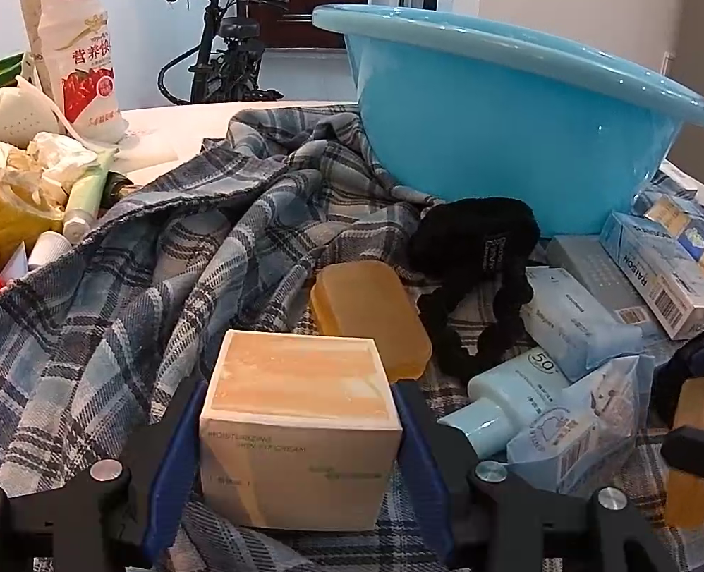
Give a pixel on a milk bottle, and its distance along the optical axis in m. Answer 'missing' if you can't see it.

81,44, 0.265 m

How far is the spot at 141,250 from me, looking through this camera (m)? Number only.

0.189

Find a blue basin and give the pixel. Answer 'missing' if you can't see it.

508,122

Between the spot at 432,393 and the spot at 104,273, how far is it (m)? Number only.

0.153

